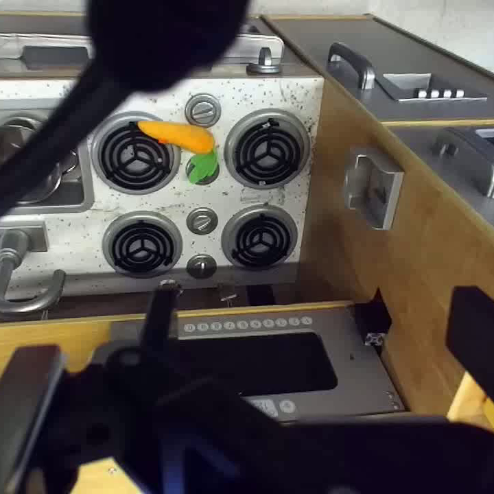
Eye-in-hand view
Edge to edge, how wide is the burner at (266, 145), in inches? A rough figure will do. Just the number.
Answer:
5
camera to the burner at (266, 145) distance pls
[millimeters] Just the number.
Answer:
756
